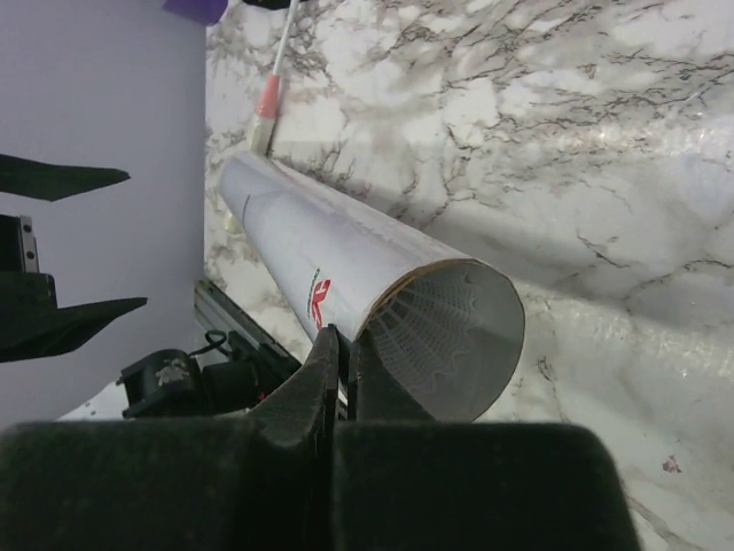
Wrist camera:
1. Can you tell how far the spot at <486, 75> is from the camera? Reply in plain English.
About 10.2 in.
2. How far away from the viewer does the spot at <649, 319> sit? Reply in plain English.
Looks like 7.8 in.
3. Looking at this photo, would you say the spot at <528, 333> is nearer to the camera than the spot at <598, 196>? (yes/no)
no
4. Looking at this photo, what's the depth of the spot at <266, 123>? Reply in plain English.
Around 18.7 in.
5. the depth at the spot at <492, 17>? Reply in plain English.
The depth is 10.0 in.
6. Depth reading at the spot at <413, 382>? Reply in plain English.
The spot at <413, 382> sits about 7.0 in away.
